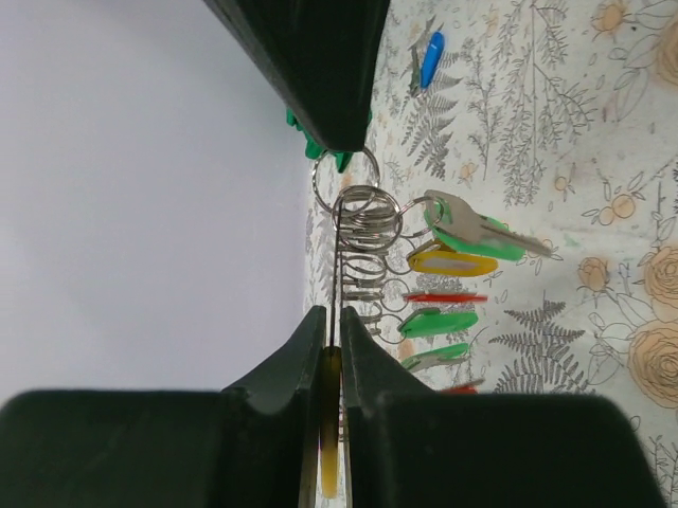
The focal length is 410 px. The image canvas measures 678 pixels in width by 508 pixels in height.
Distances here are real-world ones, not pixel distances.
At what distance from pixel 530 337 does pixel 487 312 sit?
40 mm

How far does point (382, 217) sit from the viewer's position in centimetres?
13.6

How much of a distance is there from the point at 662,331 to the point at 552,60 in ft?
0.558

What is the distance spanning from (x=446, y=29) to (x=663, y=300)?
0.281m

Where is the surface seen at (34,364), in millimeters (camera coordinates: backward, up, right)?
(-594, -154, -448)

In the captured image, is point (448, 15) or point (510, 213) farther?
point (448, 15)

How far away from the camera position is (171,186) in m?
0.661

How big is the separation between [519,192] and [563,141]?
0.042 meters

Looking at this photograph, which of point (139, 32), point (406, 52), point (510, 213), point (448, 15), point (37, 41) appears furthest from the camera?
point (139, 32)

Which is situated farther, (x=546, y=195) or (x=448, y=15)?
(x=448, y=15)

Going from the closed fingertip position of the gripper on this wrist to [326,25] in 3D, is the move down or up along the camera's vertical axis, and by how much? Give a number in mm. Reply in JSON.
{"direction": "up", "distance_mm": 78}

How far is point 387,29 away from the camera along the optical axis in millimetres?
460

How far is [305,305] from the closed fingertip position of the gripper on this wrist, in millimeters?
576

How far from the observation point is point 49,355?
60.1cm

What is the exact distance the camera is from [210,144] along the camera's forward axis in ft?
2.239

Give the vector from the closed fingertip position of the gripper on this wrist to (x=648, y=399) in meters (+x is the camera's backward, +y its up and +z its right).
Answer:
(-0.046, -0.049, 0.151)

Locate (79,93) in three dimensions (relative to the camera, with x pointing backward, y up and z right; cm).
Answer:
(-60.8, 24.7, -39.0)

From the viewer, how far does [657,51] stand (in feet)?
0.645

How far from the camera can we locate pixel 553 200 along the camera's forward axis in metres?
0.250

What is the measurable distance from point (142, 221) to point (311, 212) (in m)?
0.269

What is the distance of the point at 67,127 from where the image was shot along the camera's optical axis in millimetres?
603

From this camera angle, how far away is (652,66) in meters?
0.198

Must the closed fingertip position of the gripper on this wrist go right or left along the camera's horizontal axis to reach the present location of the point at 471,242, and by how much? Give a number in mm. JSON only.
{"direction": "right", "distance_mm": 53}

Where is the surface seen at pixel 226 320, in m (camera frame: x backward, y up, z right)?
(-0.699, -0.103, -0.196)

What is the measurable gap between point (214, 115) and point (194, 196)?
0.139 meters

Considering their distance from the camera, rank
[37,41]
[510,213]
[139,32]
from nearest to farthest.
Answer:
[510,213]
[37,41]
[139,32]

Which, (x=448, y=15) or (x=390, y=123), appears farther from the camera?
(x=390, y=123)
